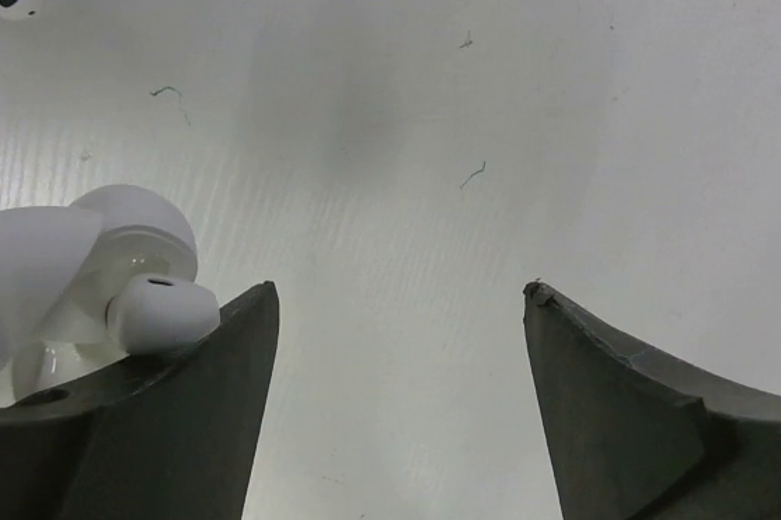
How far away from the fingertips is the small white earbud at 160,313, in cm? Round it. 7 centimetres
